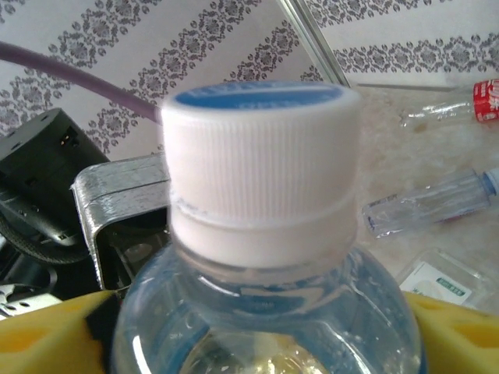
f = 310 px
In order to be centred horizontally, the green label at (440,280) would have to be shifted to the left.
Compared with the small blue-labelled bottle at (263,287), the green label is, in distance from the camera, farther.
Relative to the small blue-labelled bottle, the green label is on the right in the image.
